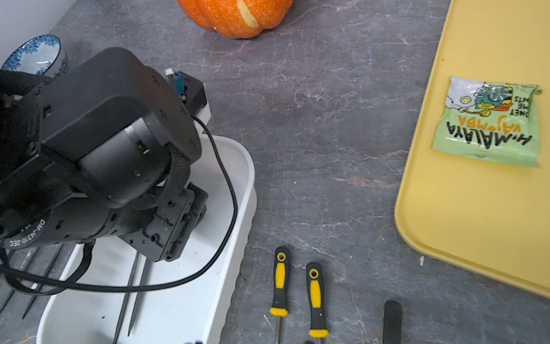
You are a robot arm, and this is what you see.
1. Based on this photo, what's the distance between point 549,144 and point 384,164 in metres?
0.150 metres
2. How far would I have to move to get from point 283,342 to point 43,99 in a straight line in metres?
0.259 metres
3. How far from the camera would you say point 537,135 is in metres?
0.332 metres
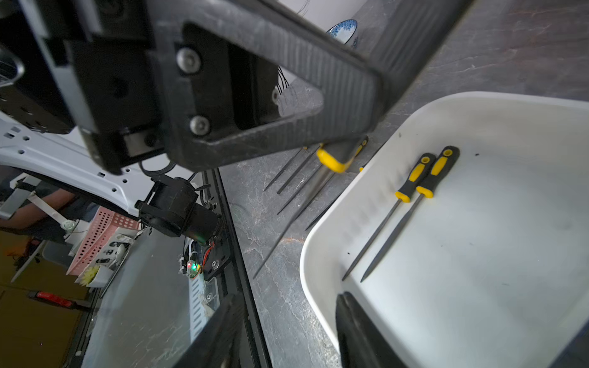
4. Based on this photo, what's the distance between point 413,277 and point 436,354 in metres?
0.057 metres
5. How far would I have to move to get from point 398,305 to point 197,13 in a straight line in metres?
0.252 metres
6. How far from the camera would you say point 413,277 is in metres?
0.214 metres
